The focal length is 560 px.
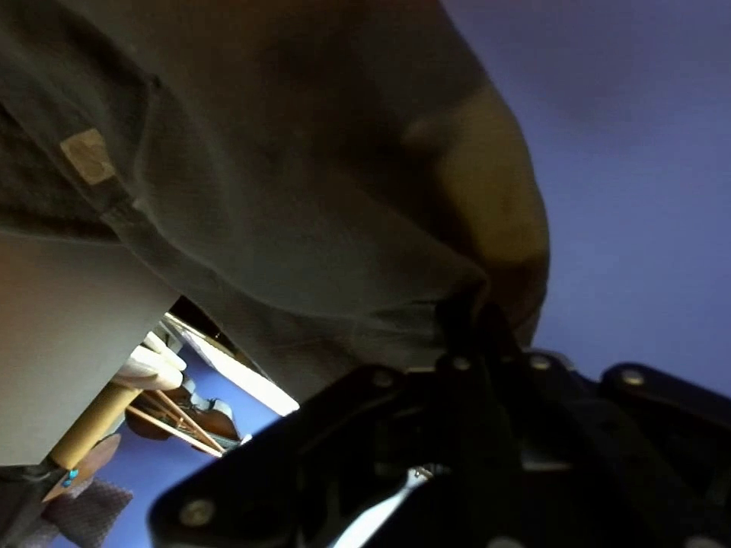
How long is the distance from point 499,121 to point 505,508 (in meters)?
0.11

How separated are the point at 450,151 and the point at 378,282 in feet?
0.14

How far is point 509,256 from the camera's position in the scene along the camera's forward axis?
0.17 metres

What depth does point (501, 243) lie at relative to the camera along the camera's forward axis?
0.17m

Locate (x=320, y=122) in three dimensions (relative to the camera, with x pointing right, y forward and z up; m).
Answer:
(-0.013, 0.162, 0.044)

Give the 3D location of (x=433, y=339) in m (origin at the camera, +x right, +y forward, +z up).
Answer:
(0.022, 0.181, -0.021)

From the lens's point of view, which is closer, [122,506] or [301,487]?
[301,487]

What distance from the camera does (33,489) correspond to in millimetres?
3248

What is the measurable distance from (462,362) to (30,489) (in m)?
3.88

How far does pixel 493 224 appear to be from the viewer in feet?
0.56

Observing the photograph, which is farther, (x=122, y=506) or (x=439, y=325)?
(x=122, y=506)

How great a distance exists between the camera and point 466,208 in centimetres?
16.7

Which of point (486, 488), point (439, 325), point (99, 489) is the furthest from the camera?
point (99, 489)

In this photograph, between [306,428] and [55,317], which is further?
[55,317]

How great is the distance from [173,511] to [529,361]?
0.08 metres

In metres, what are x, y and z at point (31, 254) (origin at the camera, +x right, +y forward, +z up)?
(-0.187, 0.314, 0.011)

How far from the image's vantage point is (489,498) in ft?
0.26

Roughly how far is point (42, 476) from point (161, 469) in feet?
3.64

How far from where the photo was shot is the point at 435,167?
0.535 ft

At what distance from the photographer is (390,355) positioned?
19.5cm

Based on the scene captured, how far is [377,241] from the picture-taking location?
0.540ft

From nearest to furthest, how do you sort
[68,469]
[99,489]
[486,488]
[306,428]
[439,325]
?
1. [486,488]
2. [306,428]
3. [439,325]
4. [68,469]
5. [99,489]

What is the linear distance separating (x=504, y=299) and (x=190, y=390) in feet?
13.86
